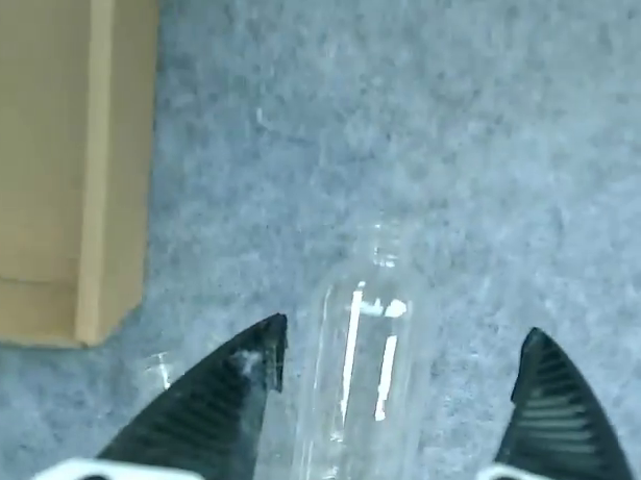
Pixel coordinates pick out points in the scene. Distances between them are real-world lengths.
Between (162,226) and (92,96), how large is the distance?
5.9 centimetres

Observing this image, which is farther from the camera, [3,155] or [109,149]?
[3,155]

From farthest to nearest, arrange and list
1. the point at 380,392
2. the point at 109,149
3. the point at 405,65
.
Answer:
the point at 380,392, the point at 405,65, the point at 109,149

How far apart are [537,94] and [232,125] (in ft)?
0.343

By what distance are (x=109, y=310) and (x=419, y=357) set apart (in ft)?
0.359

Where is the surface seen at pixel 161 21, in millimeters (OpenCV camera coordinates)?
(-53, -73, 158)

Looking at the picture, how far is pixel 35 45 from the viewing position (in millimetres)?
159

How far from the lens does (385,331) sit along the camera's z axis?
0.176 meters

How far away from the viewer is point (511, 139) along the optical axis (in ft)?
0.532

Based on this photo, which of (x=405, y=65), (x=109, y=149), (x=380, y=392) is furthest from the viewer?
(x=380, y=392)

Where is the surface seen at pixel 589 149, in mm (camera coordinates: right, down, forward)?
(93, -32, 162)

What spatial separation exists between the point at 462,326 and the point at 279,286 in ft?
0.229

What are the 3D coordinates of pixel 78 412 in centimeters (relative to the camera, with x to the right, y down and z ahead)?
(-9.4, 6.7, 18.4)

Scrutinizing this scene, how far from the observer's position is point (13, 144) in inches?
6.48

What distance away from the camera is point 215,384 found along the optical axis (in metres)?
0.097

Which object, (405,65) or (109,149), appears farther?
(405,65)

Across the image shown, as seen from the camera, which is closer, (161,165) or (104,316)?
(104,316)

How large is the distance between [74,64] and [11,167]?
1.66 inches

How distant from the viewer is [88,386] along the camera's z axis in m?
0.182

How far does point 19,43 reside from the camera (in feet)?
0.521

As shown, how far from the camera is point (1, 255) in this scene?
0.171 meters

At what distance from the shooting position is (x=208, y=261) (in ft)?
0.567

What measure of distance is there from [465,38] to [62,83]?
13.6cm
